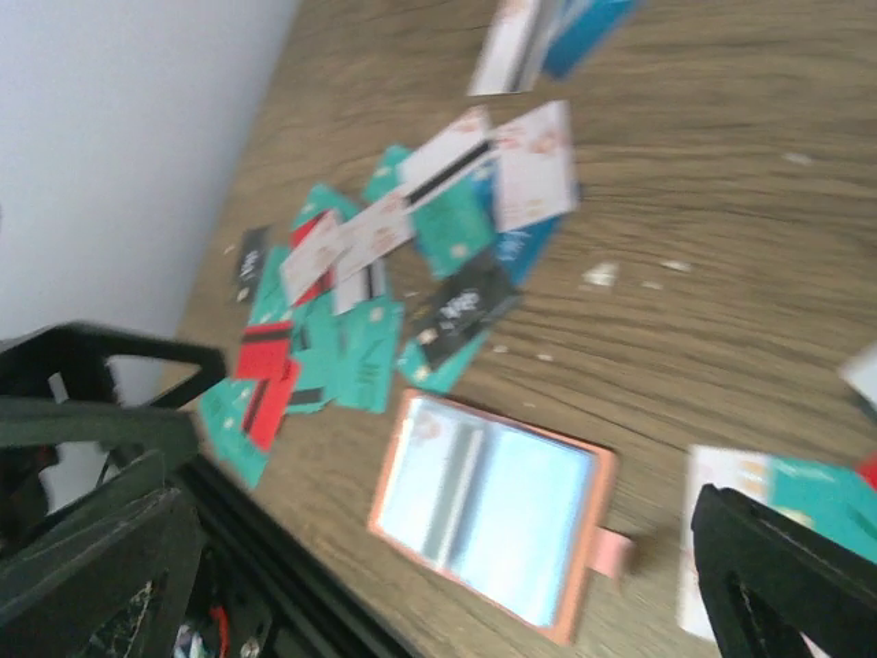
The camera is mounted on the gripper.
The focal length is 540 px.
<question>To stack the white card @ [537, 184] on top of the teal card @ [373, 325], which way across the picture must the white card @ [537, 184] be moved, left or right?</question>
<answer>left</answer>
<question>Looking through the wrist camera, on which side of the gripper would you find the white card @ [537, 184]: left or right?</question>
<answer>right</answer>
